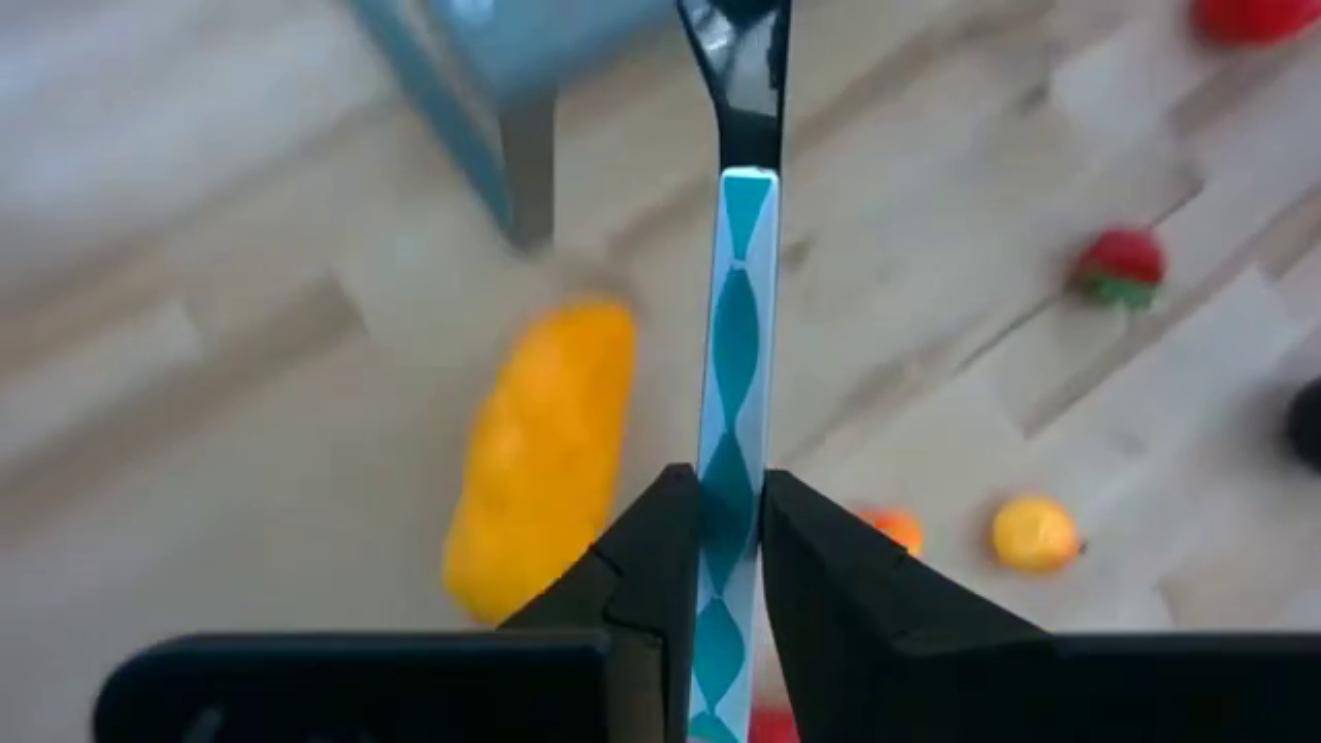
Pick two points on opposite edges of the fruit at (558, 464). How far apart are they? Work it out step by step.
True size ≈ 4.9 cm
Edge pixels: (469, 443), (613, 477)
Size in the image = √((613 − 469)² + (477 − 443)²) = 148 px
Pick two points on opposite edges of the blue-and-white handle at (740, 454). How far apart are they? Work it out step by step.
True size ≈ 1.0 cm
Edge pixels: (698, 453), (766, 456)
Size in the image = √((766 − 698)² + (456 − 453)²) = 68 px
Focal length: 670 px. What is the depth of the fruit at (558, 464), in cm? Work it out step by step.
Distance = focal length × true size ÷ size in the image = 670 × 4.9 ÷ 148 = 22.2 cm
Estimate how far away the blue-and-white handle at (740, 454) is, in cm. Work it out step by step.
Distance = focal length × true size ÷ size in the image = 670 × 1.0 ÷ 68 = 9.9 cm
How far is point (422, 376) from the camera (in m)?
0.256
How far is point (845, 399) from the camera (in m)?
0.283
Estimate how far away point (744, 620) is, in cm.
10.3
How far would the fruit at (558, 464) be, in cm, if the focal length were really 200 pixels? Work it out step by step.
Distance = focal length × true size ÷ size in the image = 200 × 4.9 ÷ 148 = 6.6 cm
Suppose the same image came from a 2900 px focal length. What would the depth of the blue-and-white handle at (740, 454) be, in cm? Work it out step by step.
Distance = focal length × true size ÷ size in the image = 2900 × 1.0 ÷ 68 = 42.6 cm
